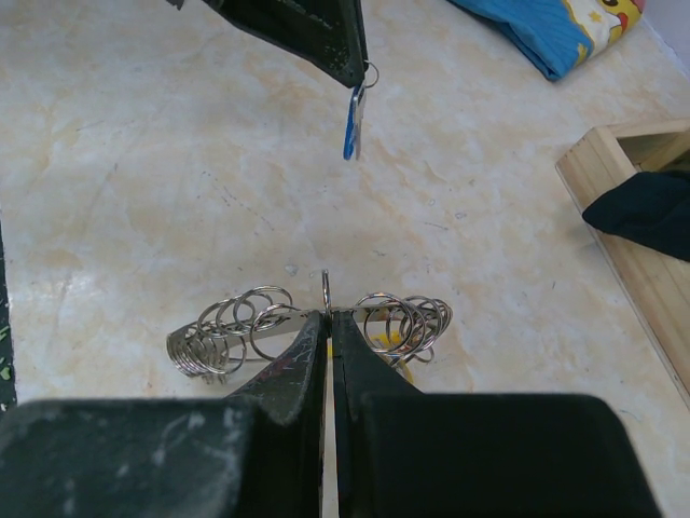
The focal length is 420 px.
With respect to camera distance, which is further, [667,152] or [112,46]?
[667,152]

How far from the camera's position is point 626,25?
1.597 ft

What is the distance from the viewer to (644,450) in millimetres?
288

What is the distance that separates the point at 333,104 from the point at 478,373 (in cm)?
24.5

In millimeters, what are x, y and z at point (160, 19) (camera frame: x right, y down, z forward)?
(-158, -208, 358)

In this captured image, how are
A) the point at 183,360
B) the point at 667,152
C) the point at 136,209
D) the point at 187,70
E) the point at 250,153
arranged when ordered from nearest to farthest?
the point at 183,360, the point at 136,209, the point at 250,153, the point at 187,70, the point at 667,152

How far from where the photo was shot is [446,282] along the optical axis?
31.1 centimetres

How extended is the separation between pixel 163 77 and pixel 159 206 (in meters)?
0.121

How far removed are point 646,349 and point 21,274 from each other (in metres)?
0.438

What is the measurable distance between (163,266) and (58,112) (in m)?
0.144

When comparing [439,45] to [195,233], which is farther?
[439,45]

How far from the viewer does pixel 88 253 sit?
262 millimetres

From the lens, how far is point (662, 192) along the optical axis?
30.9 cm

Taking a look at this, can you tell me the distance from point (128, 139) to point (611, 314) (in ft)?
1.282

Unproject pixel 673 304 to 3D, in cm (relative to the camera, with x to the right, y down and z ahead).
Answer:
(24.2, 3.1, 30.8)

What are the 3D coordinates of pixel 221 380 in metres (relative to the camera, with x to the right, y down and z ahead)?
(-0.075, 0.071, 0.255)

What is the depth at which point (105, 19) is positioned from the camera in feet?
1.132

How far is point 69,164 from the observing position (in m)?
0.284

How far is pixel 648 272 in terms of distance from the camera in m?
0.321

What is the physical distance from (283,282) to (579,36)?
1.377 feet

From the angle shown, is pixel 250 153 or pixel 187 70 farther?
pixel 187 70

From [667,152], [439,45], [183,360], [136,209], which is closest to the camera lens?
[183,360]

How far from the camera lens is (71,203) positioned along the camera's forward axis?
27.3cm
